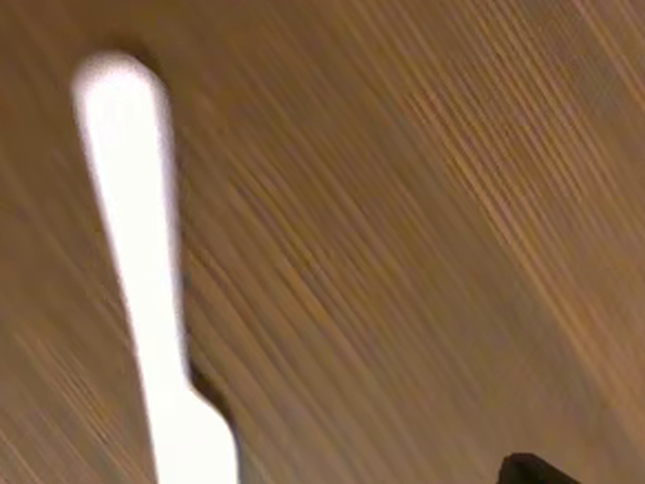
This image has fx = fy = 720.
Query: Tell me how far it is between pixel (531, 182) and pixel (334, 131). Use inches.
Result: 2.5 inches.
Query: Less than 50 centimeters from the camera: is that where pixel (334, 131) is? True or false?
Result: True.
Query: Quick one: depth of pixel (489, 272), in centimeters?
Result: 22.1 centimeters.
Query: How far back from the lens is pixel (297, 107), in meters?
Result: 0.212 meters.
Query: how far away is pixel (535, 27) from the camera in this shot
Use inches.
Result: 9.1 inches.
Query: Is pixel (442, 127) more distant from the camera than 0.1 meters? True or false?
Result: True.
